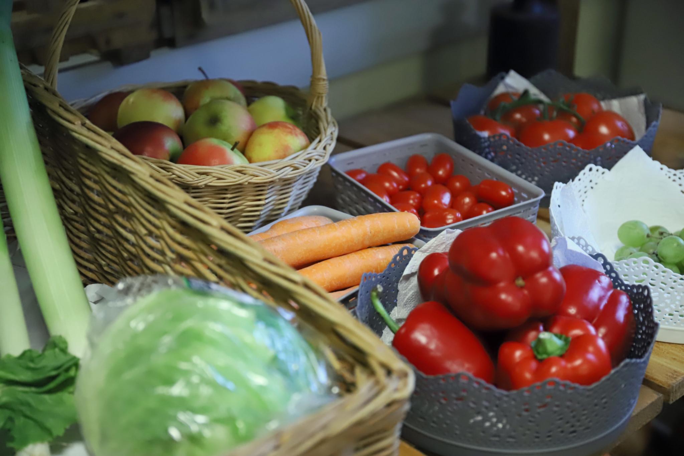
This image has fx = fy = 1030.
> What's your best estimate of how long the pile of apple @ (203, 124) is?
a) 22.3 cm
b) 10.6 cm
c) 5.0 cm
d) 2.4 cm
a) 22.3 cm
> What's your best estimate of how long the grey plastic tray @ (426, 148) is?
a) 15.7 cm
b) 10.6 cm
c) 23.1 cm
c) 23.1 cm
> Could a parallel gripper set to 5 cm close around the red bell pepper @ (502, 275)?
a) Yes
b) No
b) No
